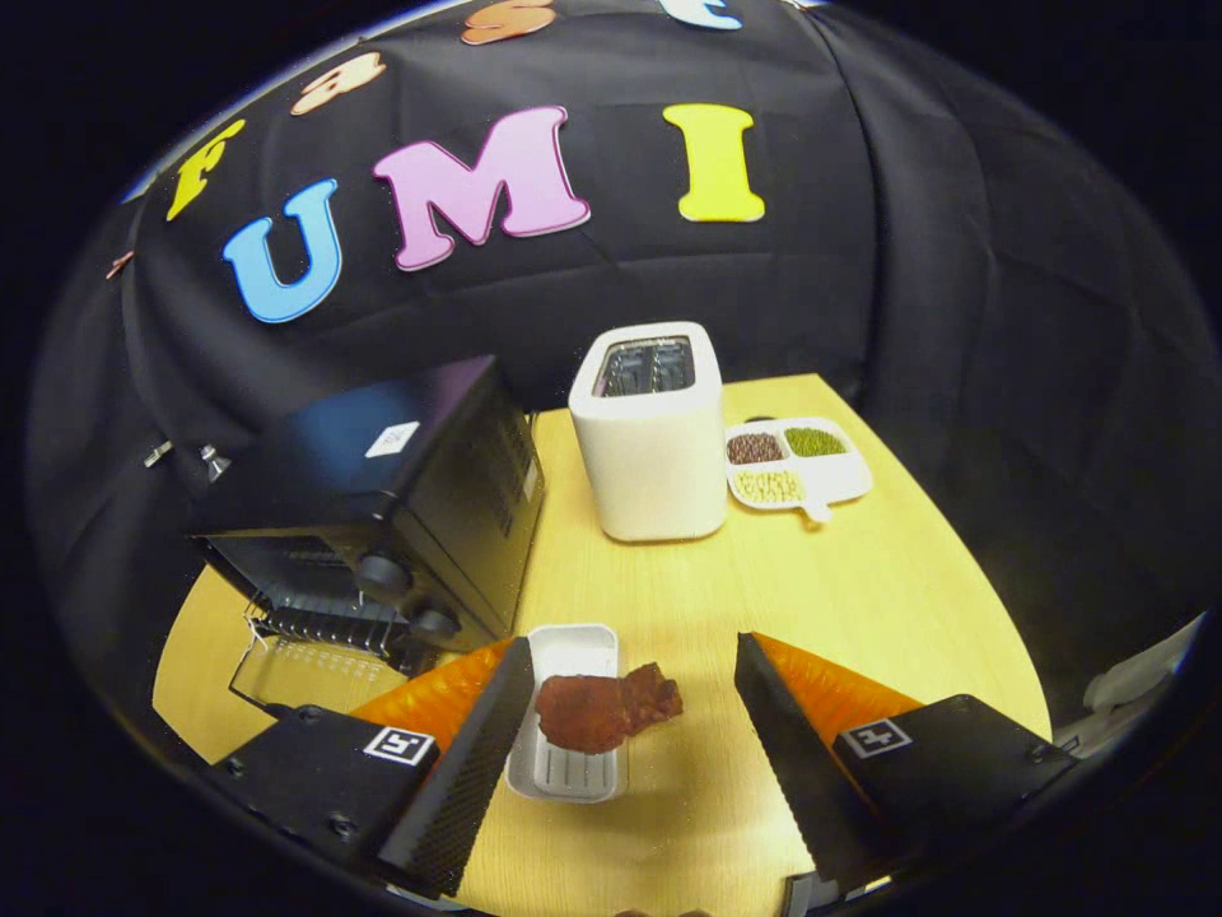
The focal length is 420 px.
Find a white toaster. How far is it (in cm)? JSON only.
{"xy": [651, 433], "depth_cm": 30.0}
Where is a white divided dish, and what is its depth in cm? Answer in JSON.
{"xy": [806, 475], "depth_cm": 39.0}
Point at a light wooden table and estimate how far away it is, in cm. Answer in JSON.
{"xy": [896, 610], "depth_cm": 26.0}
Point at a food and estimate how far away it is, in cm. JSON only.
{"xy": [606, 711], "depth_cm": 21.6}
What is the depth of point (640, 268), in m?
0.633
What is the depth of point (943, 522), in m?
0.313
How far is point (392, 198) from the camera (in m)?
0.478
